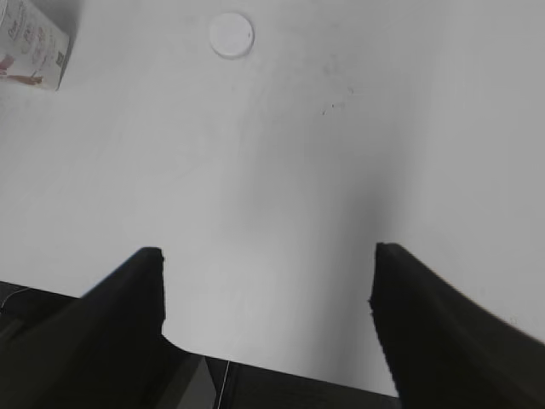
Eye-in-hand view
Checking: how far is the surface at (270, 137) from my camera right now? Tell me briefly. The depth is 0.364 meters.
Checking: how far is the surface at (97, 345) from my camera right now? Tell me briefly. The depth is 0.078 meters.
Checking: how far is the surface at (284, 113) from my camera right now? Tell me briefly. The depth is 0.365 meters.
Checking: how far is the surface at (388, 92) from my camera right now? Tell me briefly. The depth is 0.365 meters.
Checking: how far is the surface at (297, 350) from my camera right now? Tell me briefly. The depth is 0.353 meters.
